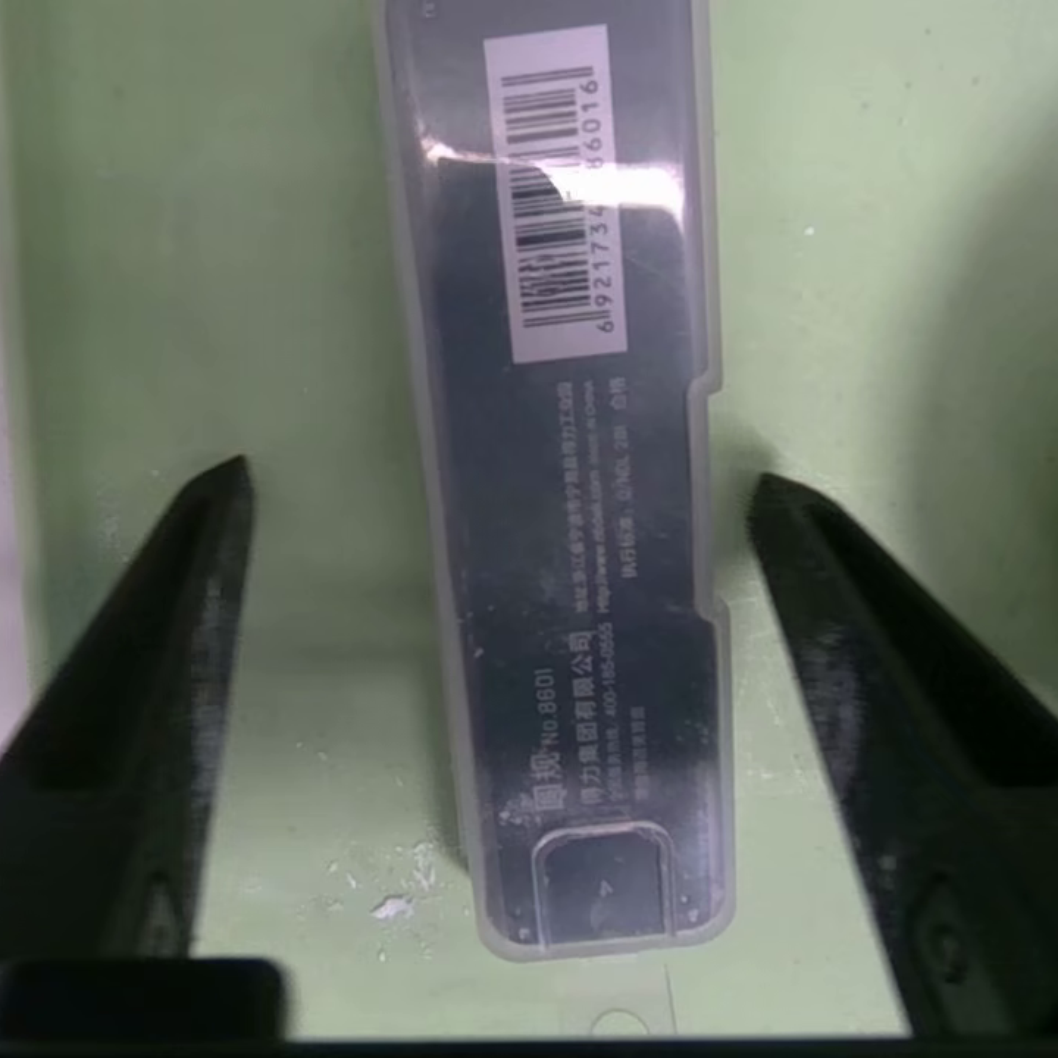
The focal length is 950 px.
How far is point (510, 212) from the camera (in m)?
0.106
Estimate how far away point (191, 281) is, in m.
0.121
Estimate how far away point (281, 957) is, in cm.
14.8
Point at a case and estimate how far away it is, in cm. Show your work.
Pixel: (573, 484)
Edges: (425, 481), (710, 471)
Apparent size = sqrt((710 - 425)^2 + (481 - 471)^2) = 285 px
Real size ≈ 3.4 cm
Depth = focal length * real size / apparent size = 950 * 3.4 / 285 = 11.3 cm
